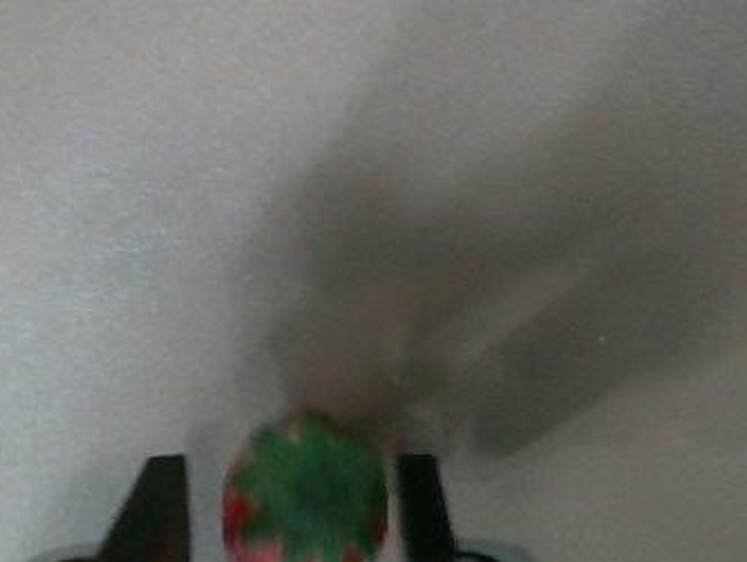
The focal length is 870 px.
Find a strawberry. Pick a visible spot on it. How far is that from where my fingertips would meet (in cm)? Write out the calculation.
Where the fingertips would meet: pixel (290, 498), depth ≈ 16.4 cm
Strawberry: pixel (305, 491), depth ≈ 14.5 cm
Forward = object depth - fingertip depth = 14.5 - 16.4 = -1.9 cm
Right of the fingertips ≈ 0.4 cm
Down from the fingertips ≈ -0.8 cm
Distance = sqrt(forward^2 + right^2 + down^2) = sqrt((-1.9)^2 + 0.4^2 + (-0.8)^2) = 2.1 cm
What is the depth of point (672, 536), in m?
0.165
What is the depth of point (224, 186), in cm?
15.9
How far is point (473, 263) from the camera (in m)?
0.155
